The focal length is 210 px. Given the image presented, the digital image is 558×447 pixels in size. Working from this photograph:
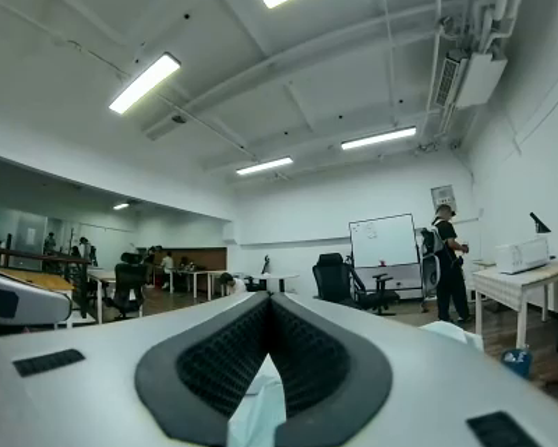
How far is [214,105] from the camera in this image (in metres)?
2.736

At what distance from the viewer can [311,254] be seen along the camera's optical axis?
4.765 m

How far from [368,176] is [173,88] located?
4.089 meters

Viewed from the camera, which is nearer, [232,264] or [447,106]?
[447,106]

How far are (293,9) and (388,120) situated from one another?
7.532ft

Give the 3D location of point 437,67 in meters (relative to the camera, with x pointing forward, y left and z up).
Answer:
(1.950, -2.141, 1.980)

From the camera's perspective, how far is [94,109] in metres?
2.329

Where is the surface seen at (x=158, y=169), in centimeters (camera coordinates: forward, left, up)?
(359.0, 230.6, 97.6)

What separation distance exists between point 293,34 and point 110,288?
459.1cm

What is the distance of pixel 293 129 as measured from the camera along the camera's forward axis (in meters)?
3.622

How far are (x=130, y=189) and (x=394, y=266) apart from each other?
15.724 feet

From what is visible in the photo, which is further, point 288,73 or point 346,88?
point 346,88

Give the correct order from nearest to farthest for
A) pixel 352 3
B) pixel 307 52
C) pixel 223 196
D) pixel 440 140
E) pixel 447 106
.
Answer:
pixel 352 3 → pixel 307 52 → pixel 447 106 → pixel 440 140 → pixel 223 196

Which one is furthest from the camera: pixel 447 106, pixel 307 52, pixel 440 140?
pixel 440 140

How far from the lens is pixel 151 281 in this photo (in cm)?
610.3

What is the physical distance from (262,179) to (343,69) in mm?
3358

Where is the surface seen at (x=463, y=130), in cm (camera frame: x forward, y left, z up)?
(308.0, -362.5, 167.2)

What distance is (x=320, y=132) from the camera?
137.77 inches

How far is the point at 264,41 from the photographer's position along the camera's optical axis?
74.98 inches

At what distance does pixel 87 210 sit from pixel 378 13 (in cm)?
715.8

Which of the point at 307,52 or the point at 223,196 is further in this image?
the point at 223,196

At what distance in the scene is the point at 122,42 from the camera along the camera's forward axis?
1.636 meters

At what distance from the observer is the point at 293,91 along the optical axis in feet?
8.639
